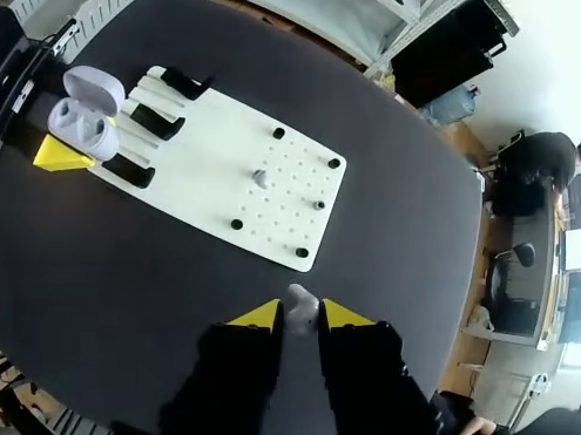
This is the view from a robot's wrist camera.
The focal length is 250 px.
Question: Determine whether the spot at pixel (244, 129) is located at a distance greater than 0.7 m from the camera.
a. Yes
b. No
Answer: b

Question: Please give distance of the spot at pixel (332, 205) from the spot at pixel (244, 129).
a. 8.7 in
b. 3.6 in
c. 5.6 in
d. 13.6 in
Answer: c

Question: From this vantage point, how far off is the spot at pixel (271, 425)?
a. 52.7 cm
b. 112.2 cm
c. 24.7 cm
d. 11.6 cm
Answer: c

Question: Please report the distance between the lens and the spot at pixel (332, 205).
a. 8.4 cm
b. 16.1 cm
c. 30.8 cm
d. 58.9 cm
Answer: c

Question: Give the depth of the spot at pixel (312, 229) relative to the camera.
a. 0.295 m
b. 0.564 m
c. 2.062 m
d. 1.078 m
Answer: a

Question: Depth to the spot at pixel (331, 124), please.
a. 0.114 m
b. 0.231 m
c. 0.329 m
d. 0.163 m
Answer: c

